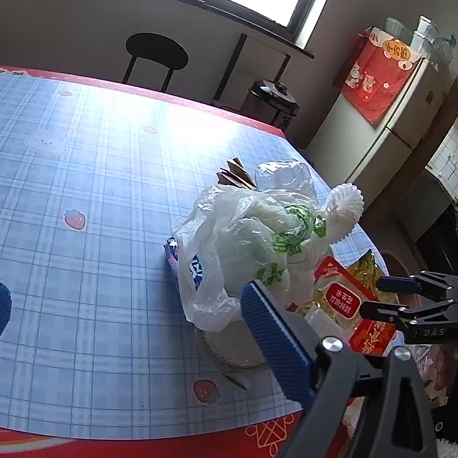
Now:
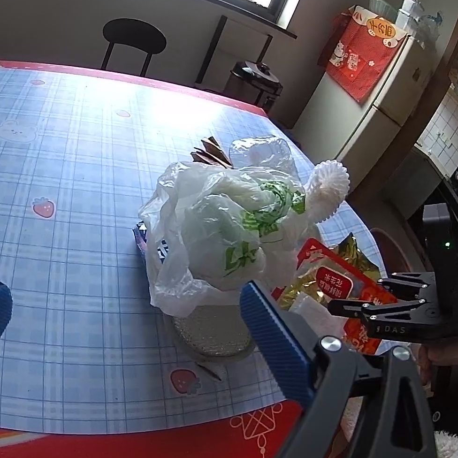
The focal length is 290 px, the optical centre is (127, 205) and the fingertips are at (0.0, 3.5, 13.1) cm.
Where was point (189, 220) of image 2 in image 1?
[223, 241]
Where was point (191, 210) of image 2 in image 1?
[226, 232]
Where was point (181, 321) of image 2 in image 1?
[211, 335]
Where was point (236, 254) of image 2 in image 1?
[266, 275]
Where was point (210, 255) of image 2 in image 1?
[242, 275]
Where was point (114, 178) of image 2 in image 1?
[142, 194]
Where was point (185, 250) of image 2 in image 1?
[220, 270]
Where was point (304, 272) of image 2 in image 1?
[319, 288]
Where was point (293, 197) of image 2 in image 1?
[315, 221]
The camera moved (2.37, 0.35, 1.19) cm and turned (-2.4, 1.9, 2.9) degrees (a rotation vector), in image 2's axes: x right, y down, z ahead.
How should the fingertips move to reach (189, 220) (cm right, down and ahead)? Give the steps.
In image 1: (223, 241)
Lens distortion: too large to triangulate
Estimated depth ~ 21.0 cm
Right of the camera = (x - centre x) * depth / focal length = (189 - 127) * 21.0 / 290 = 4.5 cm
Down from the camera = (y - centre y) * depth / focal length = (220 - 205) * 21.0 / 290 = 1.1 cm
From the fingertips = (right, down, depth) - fingertips = (4.5, 1.1, 21.0) - (0.0, 3.5, 13.1) = (4.5, -2.4, 7.9) cm
Between the fingers? no
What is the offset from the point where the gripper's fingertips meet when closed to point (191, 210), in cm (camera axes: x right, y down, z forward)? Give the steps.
In image 1: (226, 232)
Lens distortion: too large to triangulate
Estimated depth ~ 21.1 cm
Right of the camera = (x - centre x) * depth / focal length = (191 - 127) * 21.1 / 290 = 4.7 cm
Down from the camera = (y - centre y) * depth / focal length = (210 - 205) * 21.1 / 290 = 0.4 cm
From the fingertips = (right, down, depth) - fingertips = (4.7, 0.4, 21.1) - (0.0, 3.5, 13.1) = (4.7, -3.1, 8.0) cm
Between the fingers? no
